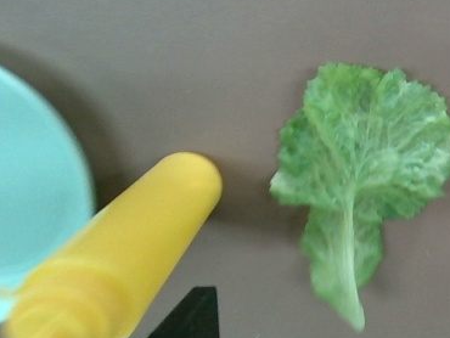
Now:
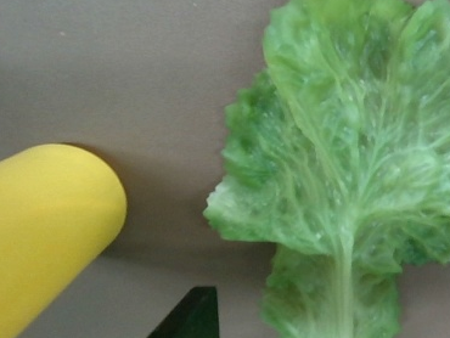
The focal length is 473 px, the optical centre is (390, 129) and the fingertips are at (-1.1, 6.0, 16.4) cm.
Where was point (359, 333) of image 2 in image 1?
[358, 257]
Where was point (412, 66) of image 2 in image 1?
[382, 106]
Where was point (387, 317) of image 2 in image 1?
[374, 250]
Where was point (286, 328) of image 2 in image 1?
[316, 254]
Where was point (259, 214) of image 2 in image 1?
[300, 189]
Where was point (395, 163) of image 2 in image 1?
[375, 159]
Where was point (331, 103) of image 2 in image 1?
[339, 127]
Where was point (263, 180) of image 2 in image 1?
[301, 170]
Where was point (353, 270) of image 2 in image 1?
[354, 220]
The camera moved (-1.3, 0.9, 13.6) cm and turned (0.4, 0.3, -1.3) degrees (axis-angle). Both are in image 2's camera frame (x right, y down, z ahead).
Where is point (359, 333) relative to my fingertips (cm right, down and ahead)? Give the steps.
In image 1: (358, 257)
Lens distortion: small
Without the rotation = (358, 257) rotated by (-0.4, -0.3, 1.3) degrees = (353, 260)
Shift in y = 260 − 333 = -73 px
Pixels from centre = 260 − 129 = 131 px
Depth = (focal length × move down − pixels from centre × move ahead) / shift = (473 × 0.9 − 131 × 13.6) / (-73) = (425.7 − 1781.6) / (-73) = -1355.9 / (-73) = 18.6 cm
Right of the camera = (x − centre x) × depth / focal length = (359 − 390) × 18.6 / 473 = -1.2 cm
Down from the camera = (y − centre y) × depth / focal length = (333 − 129) × 18.6 / 473 = 8.0 cm
Offset = (right, down, depth) − fingertips = (-1.2, 8.0, 18.6) − (-1.1, 6.0, 16.4) = (-0.1, 2.0, 2.2) cm
Between the fingers? no
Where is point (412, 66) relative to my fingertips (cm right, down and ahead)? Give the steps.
In image 1: (382, 106)
Lens distortion: small
Without the rotation = (382, 106) rotated by (-0.4, -0.3, 1.3) degrees = (380, 109)
Shift in y = 109 − 66 = 43 px
Pixels from centre = 109 − 129 = -20 px
Depth = (focal length × move down − pixels from centre × move ahead) / shift = (473 × 0.9 − (-20) × 13.6) / 43 = (425.7 − (-272)) / 43 = 697.7 / 43 = 16.2 cm
Right of the camera = (x − centre x) × depth / focal length = (412 − 390) × 16.2 / 473 = 0.8 cm
Down from the camera = (y − centre y) × depth / focal length = (66 − 129) × 16.2 / 473 = -2.2 cm
Offset = (right, down, depth) − fingertips = (0.8, -2.2, 16.2) − (-1.1, 6.0, 16.4) = (1.9, -8.2, -0.2) cm
Between the fingers? no
